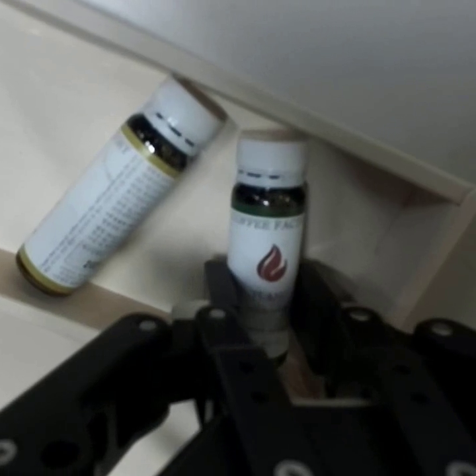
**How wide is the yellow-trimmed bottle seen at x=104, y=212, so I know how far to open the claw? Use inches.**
1.0 in

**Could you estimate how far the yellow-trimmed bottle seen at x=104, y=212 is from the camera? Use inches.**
5.8 in

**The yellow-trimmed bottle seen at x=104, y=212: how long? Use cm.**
8.0 cm

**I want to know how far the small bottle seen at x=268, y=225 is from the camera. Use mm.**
143 mm

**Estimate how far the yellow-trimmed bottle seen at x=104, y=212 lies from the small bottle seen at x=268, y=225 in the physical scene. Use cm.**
4.9 cm

